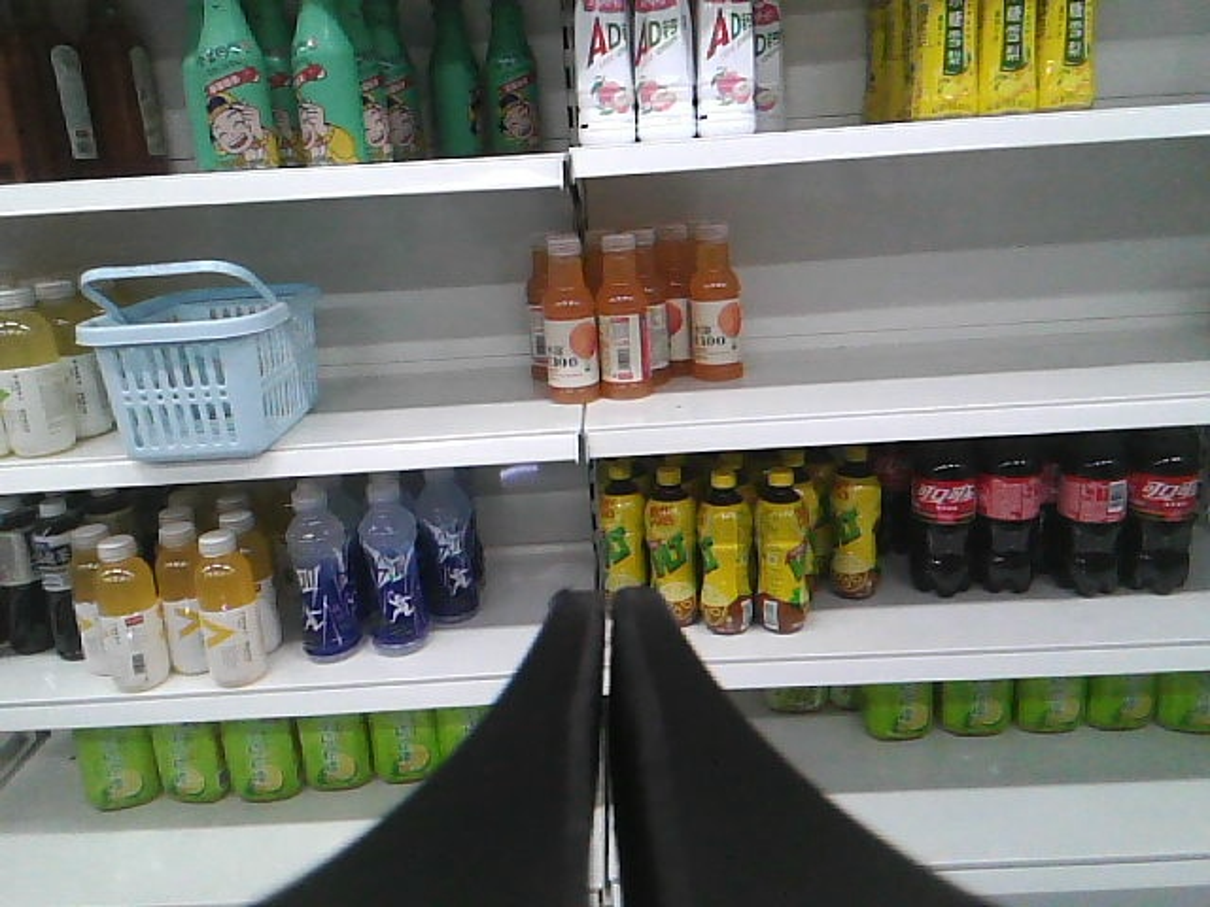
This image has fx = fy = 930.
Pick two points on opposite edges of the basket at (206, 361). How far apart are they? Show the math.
Actual size ~ 25.4 cm
Edge pixels: (97, 361), (316, 361)
Size in the image = 316 - 97 = 219 px
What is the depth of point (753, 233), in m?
1.314
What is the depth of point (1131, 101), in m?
1.230
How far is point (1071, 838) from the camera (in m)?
1.144
